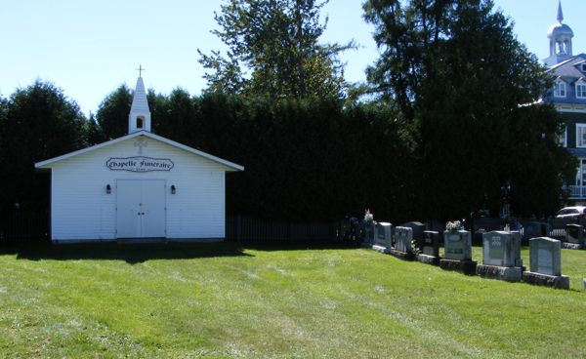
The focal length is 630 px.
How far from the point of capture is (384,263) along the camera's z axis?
700 inches

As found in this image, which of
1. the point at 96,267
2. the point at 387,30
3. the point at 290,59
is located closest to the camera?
the point at 96,267

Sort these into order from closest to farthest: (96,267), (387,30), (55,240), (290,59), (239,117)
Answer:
(96,267) → (55,240) → (239,117) → (387,30) → (290,59)

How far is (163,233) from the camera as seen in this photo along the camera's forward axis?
25.2 m

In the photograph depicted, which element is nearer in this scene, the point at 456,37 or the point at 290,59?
the point at 456,37

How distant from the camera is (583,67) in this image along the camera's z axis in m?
53.5

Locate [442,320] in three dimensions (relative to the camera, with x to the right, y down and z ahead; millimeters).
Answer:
(2486, 2340, 10438)

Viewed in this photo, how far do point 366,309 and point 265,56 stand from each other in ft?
107

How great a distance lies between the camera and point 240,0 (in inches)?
1709

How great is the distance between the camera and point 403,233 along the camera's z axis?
64.4 feet

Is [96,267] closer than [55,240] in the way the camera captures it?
Yes

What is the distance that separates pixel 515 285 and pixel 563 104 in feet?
132

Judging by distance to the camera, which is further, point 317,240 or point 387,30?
point 387,30

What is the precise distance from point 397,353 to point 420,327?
5.51 ft

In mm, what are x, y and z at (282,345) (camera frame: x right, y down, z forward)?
(-141, 2288, 8648)

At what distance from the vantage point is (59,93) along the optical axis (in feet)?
96.3

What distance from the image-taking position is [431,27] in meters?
34.9

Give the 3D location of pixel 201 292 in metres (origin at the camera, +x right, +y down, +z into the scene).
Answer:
(-1.83, 2.26, 12.62)

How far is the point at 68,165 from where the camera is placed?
2414 centimetres

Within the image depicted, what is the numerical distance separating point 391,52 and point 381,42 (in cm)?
91

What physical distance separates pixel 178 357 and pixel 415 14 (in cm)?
3070

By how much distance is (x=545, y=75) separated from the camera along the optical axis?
109 ft

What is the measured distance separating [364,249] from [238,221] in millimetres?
6868
